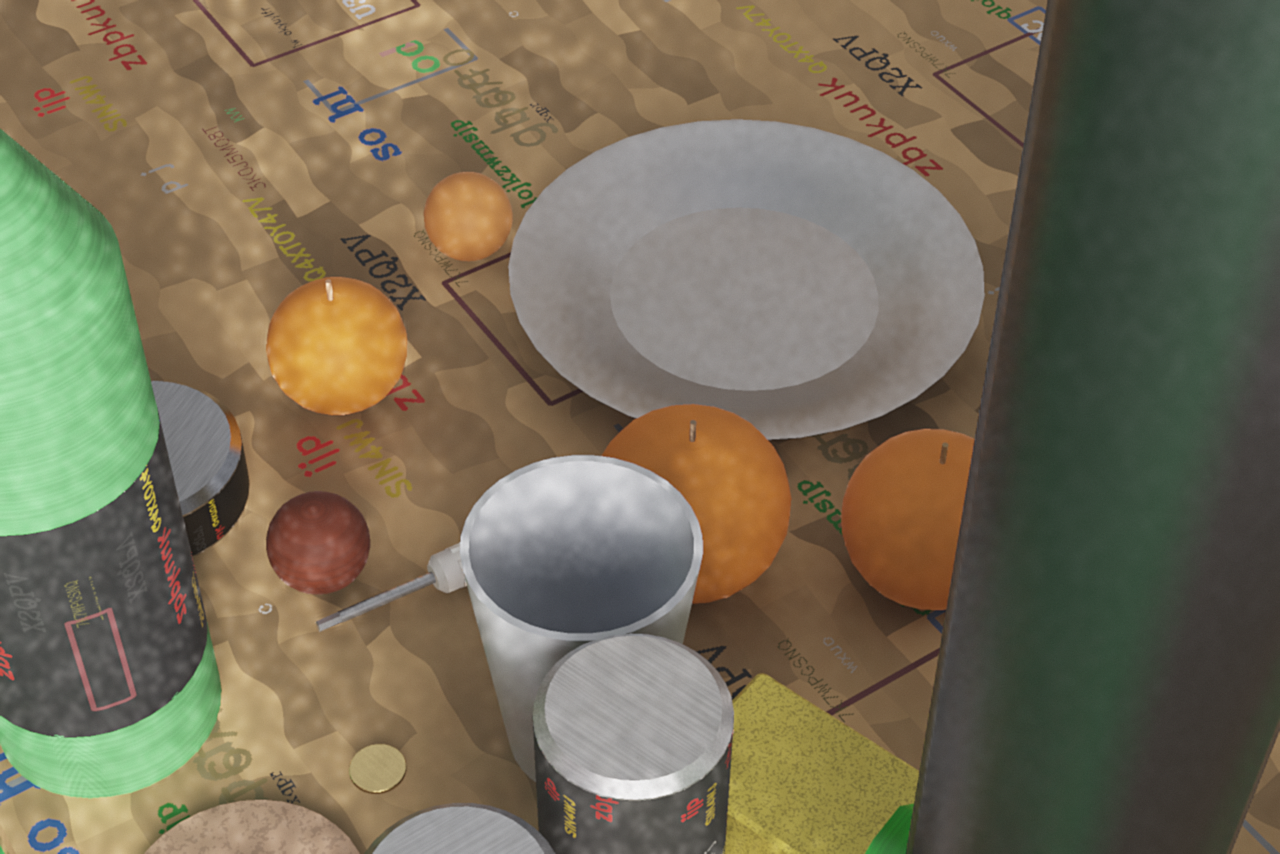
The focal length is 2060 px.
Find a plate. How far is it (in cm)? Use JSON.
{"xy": [747, 276], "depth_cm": 99.2}
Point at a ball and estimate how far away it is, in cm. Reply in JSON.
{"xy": [468, 216], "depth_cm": 97.3}
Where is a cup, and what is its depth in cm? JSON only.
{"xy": [573, 571], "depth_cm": 79.3}
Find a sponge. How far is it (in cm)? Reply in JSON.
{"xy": [806, 778], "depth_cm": 75.5}
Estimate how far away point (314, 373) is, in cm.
89.4
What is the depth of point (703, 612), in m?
0.855
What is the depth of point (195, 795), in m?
0.792
